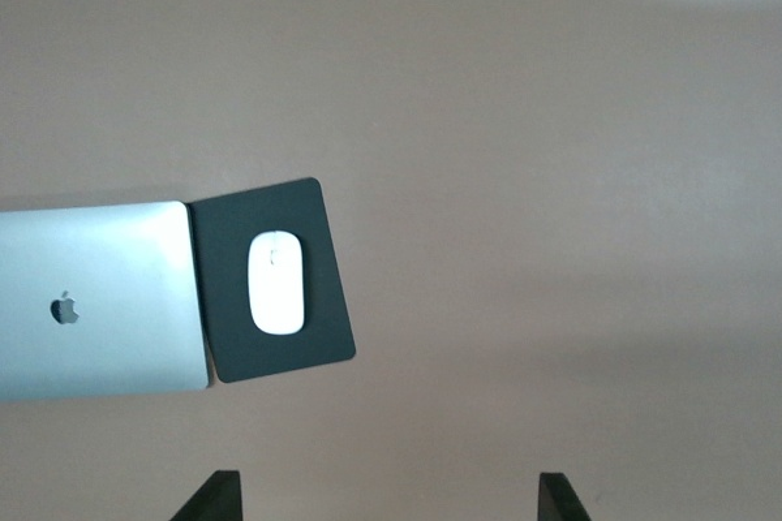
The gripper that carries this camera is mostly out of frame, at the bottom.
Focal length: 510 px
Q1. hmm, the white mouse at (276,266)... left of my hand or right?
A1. I'd say left.

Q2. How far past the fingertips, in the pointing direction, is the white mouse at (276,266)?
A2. Approx. 0.387 meters.

